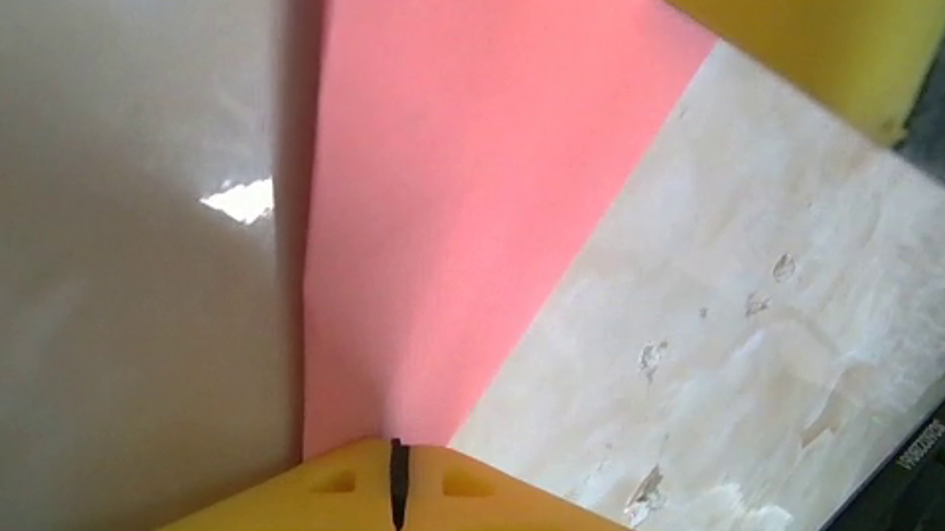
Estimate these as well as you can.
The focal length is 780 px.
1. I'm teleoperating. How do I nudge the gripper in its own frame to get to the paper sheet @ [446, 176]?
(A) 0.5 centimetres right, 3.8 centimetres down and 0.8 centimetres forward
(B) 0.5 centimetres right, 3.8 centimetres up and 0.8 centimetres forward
(B)
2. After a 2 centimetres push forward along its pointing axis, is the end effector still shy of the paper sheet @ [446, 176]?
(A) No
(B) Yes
(A)
